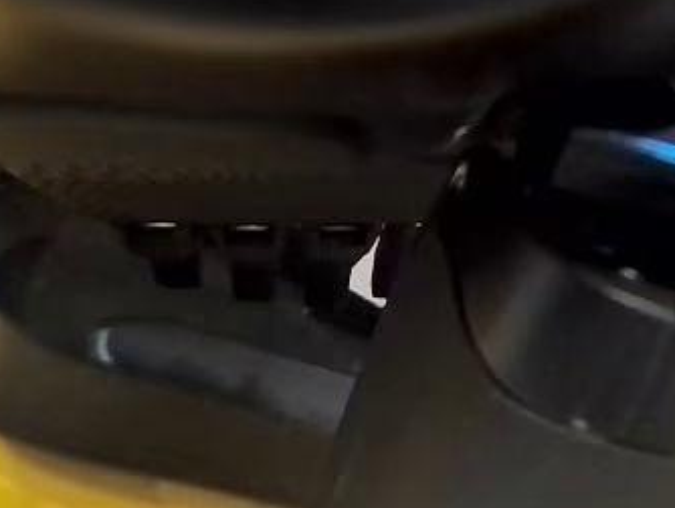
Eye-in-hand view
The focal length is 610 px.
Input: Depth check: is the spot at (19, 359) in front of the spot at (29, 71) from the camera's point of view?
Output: No
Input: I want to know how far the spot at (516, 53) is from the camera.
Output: 5.4 centimeters
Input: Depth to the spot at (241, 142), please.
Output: 6.2 centimeters
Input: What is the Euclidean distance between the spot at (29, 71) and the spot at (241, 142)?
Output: 2.0 centimeters
